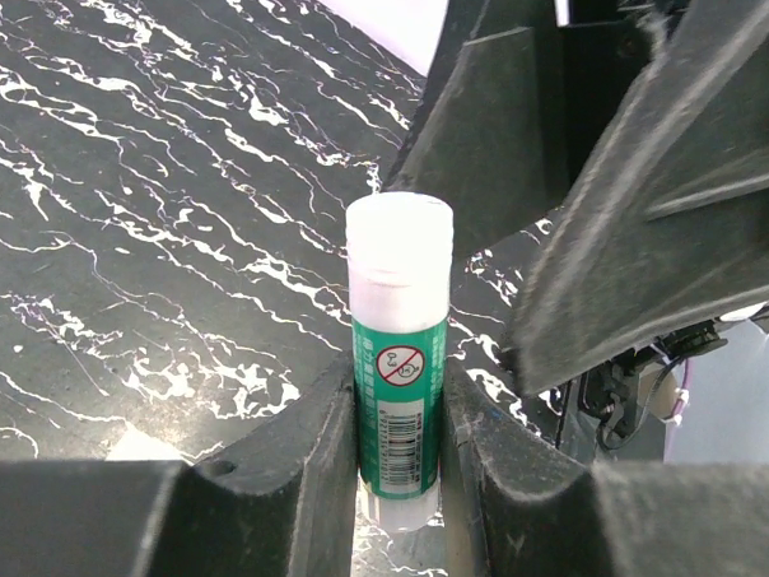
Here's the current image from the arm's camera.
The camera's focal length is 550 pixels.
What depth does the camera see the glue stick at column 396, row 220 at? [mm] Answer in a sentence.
The z-distance from the camera to the glue stick at column 396, row 220 is 95 millimeters.
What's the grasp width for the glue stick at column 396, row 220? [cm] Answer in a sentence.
Width-wise, the glue stick at column 396, row 220 comes in at 1.7 centimeters.
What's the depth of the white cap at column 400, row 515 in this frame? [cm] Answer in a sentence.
The depth of the white cap at column 400, row 515 is 12.4 centimeters.
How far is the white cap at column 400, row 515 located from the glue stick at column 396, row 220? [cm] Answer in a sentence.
The segment joining the white cap at column 400, row 515 and the glue stick at column 396, row 220 has a length of 6.9 centimeters.
